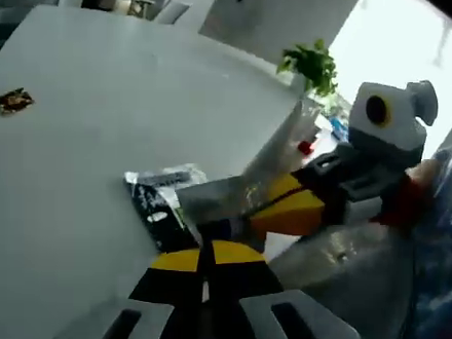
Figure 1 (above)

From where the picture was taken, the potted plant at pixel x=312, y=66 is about 106.5 cm away.
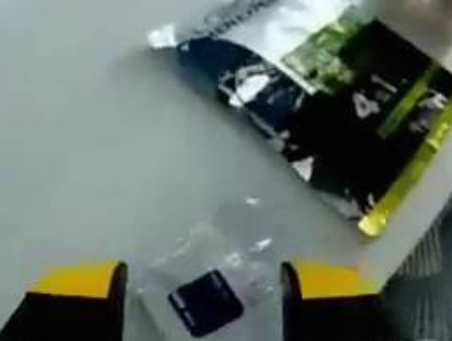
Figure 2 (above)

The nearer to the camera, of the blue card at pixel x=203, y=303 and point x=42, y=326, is point x=42, y=326.
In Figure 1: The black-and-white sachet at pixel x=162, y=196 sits 26.0 cm from the camera.
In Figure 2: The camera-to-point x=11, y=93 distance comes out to 18.3 cm.
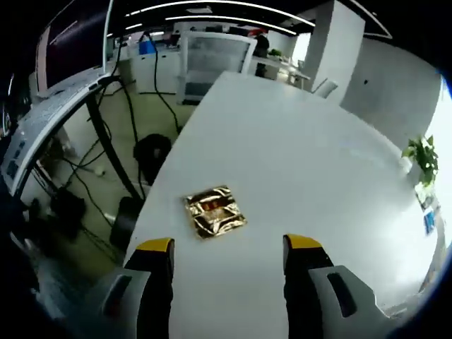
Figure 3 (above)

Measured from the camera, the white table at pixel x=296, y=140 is 32.1 cm away.
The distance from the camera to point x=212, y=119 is 32.5 cm.
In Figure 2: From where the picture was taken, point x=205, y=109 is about 18.0 cm away.
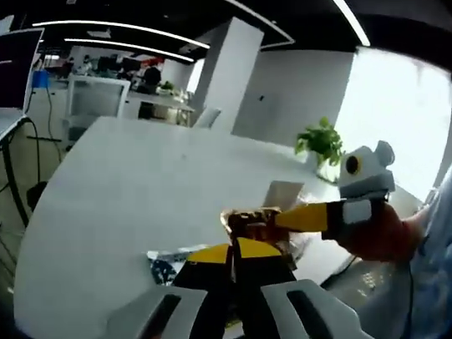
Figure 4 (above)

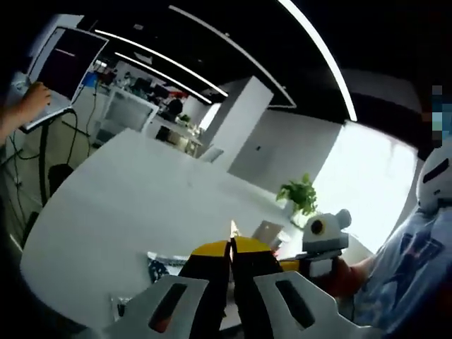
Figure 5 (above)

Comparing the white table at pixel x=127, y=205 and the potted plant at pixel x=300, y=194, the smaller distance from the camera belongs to the white table.
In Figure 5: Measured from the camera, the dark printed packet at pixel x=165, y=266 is 22.4 cm away.
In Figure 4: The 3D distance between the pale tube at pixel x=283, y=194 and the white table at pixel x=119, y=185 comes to 37.8 cm.
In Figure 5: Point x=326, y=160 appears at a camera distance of 231.2 cm.
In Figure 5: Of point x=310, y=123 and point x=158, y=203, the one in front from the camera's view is point x=158, y=203.
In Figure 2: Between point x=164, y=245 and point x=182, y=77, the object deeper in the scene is point x=182, y=77.
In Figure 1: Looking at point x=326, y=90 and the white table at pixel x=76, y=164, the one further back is point x=326, y=90.
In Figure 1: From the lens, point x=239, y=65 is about 98.4 cm away.
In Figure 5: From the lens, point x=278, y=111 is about 377.7 cm away.
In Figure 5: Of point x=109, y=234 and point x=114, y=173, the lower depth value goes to point x=109, y=234.
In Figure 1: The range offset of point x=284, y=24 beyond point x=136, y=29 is 174.3 cm.
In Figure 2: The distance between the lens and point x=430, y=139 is 17.0 cm.
